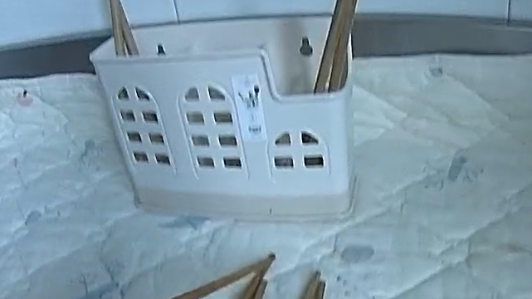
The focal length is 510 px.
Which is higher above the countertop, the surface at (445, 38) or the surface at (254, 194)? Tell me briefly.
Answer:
The surface at (445, 38) is higher.
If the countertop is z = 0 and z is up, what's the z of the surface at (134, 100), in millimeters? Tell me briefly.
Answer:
It's 104 millimetres up.
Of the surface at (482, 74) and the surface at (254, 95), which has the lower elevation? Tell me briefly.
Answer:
The surface at (482, 74) is lower.
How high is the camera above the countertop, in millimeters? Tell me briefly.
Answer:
It's 254 millimetres up.
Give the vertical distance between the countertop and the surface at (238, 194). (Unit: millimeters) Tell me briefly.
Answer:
It's 22 millimetres up.
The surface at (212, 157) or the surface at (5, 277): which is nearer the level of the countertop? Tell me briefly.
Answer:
The surface at (5, 277) is lower.
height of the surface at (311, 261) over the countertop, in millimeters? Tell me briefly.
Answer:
Its height is 0 millimetres.
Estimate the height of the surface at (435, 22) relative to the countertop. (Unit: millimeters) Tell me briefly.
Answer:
It's 107 millimetres up.
